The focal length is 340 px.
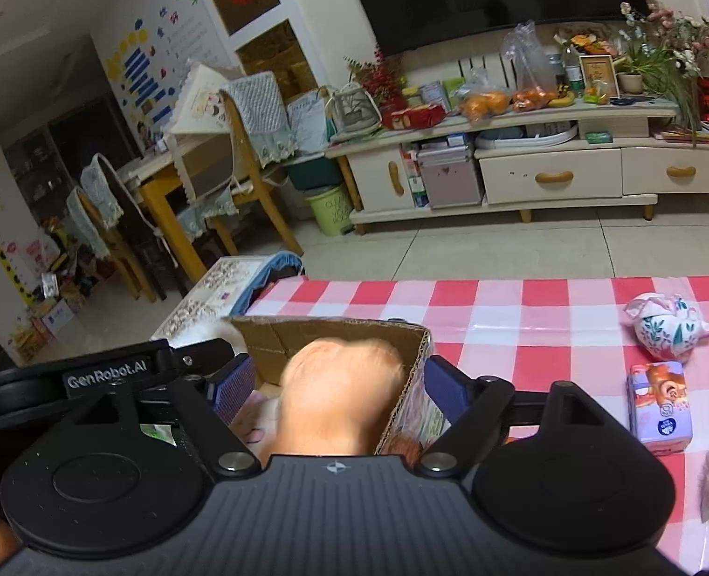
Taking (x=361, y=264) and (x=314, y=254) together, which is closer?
(x=361, y=264)

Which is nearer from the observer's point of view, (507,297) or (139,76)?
(507,297)

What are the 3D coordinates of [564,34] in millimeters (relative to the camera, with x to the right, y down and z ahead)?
(799, -927, 838)

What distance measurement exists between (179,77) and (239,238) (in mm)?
1148

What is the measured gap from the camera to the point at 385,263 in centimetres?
130.9

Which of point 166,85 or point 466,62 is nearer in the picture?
point 466,62

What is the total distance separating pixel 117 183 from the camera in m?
1.207

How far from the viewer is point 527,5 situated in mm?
808

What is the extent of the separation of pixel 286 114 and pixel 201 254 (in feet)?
3.078

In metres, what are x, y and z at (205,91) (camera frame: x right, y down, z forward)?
(-0.605, -0.800, 1.154)

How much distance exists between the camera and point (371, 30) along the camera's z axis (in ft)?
3.794

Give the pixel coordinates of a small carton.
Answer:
[658,406]

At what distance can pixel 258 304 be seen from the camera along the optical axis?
1.678ft

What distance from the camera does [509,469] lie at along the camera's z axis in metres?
0.051

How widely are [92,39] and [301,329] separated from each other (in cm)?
325.3

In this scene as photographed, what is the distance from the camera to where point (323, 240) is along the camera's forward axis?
1657 mm

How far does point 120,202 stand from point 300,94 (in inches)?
39.32

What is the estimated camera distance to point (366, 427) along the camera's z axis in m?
0.149

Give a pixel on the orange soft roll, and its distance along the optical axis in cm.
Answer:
(340, 392), 15.0 cm
